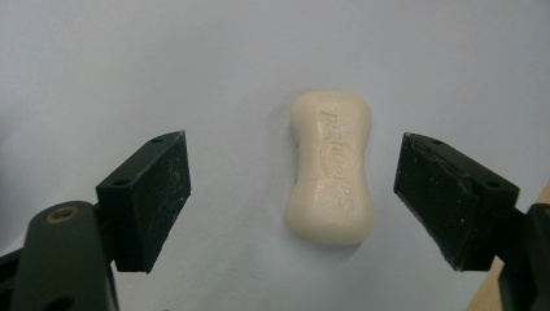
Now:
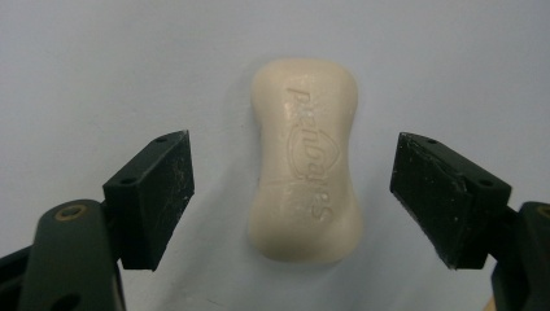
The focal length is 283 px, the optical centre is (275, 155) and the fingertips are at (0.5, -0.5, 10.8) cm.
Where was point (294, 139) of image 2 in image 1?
[325, 148]
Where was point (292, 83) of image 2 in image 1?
[324, 108]
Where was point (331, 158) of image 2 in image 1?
[352, 163]
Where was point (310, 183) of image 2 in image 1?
[337, 180]
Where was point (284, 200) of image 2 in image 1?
[317, 192]
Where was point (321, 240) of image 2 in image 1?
[345, 223]
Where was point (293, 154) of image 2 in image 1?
[324, 159]
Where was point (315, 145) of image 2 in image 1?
[341, 153]
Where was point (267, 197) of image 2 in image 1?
[304, 190]
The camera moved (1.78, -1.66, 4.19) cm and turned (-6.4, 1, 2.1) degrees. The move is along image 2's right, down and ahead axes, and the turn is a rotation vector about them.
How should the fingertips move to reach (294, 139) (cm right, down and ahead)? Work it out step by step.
Same point in image 1: (325, 148)
Lens distortion: small
Without the rotation = (325, 148) rotated by (6.4, -1, -2.1) degrees = (319, 114)
Parallax in x = 319 - 294 = 25 px
Pixels from centre = 319 - 275 = 44 px
Depth = (focal length * move right - pixels from centre * move ahead) / parallax = (283 * 1.78 - 44 * 4.19) / 25 = (503.74 - 184.36) / 25 = 319.38 / 25 = 12.8 cm
Right of the camera = (x - centre x) * depth / focal length = (294 - 275) * 12.8 / 283 = 0.9 cm
Down from the camera = (y - centre y) * depth / focal length = (139 - 155) * 12.8 / 283 = -0.7 cm
From the fingertips = (right, down, depth) - fingertips = (0.9, -0.7, 12.8) - (0.5, -0.5, 10.8) = (0.4, -0.2, 2.0) cm
Between the fingers? no
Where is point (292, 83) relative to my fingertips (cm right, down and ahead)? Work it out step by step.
Same point in image 1: (324, 108)
Lens distortion: small
Without the rotation = (324, 108) rotated by (6.4, -1, -2.1) degrees = (318, 73)
Parallax in x = 318 - 292 = 26 px
Pixels from centre = 318 - 275 = 43 px
Depth = (focal length * move right - pixels from centre * move ahead) / parallax = (283 * 1.78 - 43 * 4.19) / 26 = (503.74 - 180.17) / 26 = 323.57 / 26 = 12.4 cm
Right of the camera = (x - centre x) * depth / focal length = (292 - 275) * 12.4 / 283 = 0.7 cm
Down from the camera = (y - centre y) * depth / focal length = (83 - 155) * 12.4 / 283 = -3.2 cm
From the fingertips = (right, down, depth) - fingertips = (0.7, -3.2, 12.4) - (0.5, -0.5, 10.8) = (0.2, -2.7, 1.6) cm
Between the fingers? no
